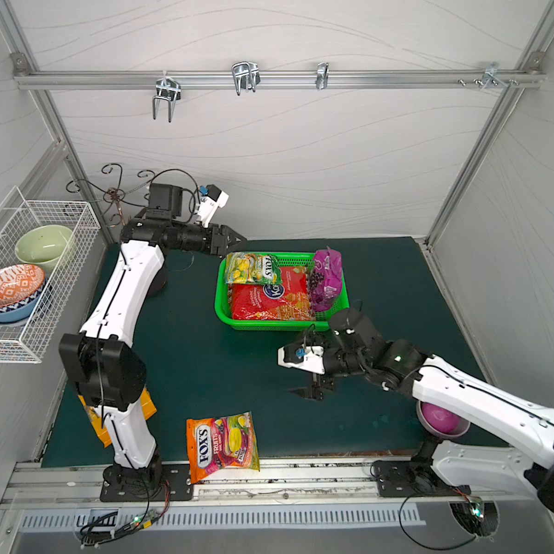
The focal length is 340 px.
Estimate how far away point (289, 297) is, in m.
0.97
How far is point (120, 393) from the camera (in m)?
0.50
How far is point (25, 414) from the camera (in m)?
0.80
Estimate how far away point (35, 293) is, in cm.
60.1
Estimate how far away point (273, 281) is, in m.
0.98
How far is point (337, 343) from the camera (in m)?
0.61
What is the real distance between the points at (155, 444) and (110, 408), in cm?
19.1
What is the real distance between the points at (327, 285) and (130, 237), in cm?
56.7
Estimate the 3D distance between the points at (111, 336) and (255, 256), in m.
0.61
